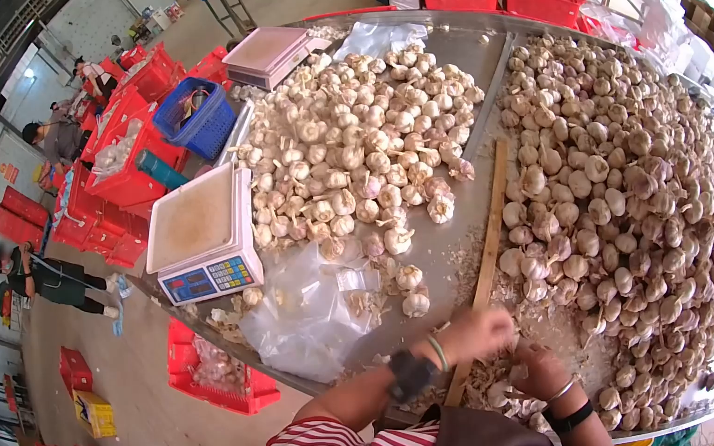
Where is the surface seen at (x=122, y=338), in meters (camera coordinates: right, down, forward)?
(-1.989, 0.974, 1.647)

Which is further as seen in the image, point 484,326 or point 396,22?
point 396,22

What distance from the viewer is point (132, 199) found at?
3.853 ft

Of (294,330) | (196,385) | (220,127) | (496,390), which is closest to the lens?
(496,390)

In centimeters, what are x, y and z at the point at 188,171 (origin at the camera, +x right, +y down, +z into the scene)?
(-63.5, -19.2, 93.1)

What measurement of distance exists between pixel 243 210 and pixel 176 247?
8.32 inches

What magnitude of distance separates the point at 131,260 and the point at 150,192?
1289mm

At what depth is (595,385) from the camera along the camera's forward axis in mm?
358

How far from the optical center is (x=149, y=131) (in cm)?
103.5

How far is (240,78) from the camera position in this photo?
36.27 inches

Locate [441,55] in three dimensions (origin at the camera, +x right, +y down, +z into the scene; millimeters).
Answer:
(263, -531, 762)

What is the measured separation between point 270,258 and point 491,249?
0.498 metres

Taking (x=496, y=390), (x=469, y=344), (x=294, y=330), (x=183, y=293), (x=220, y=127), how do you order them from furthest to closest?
1. (x=220, y=127)
2. (x=183, y=293)
3. (x=294, y=330)
4. (x=496, y=390)
5. (x=469, y=344)

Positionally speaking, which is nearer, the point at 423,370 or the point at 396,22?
the point at 423,370

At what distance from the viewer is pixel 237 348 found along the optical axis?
1.908ft

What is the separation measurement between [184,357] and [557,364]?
1.649 meters

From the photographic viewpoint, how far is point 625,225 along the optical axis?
36.2 centimetres

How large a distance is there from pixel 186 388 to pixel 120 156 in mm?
1251

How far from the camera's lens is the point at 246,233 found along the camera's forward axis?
0.622 metres

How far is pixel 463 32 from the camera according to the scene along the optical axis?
2.591 ft

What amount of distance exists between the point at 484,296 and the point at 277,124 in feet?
2.287

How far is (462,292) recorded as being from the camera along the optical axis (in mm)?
525
